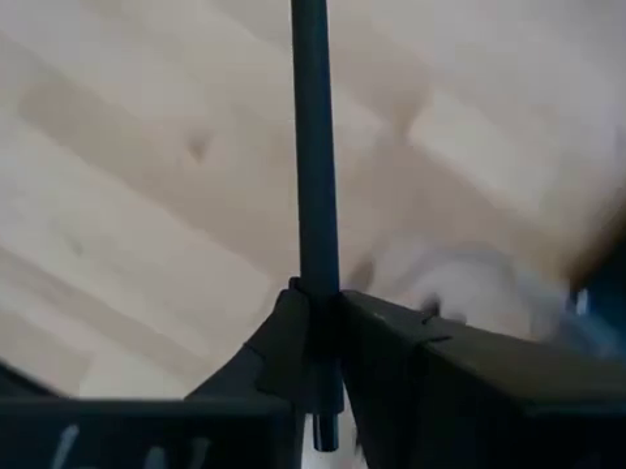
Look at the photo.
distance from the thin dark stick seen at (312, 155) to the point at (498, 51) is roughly 0.255 meters
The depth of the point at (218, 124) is 0.301 meters.
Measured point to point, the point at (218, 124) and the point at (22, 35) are 0.146 meters apart.
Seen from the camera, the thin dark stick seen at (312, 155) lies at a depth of 0.105 meters.
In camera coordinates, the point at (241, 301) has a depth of 0.335 meters.
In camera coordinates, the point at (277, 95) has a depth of 0.298 meters.
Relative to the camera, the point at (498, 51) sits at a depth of 0.298 meters.
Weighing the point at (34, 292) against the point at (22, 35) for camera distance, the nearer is the point at (22, 35).
